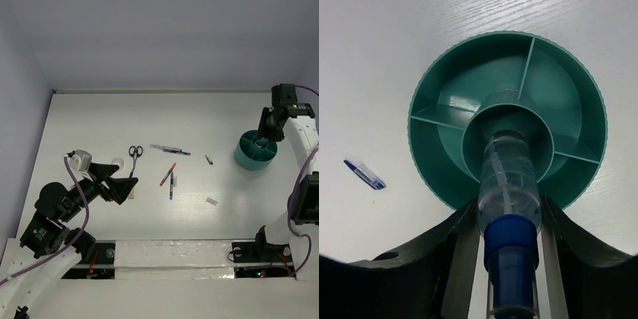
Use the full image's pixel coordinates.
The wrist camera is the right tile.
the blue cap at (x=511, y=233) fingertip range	39 mm.
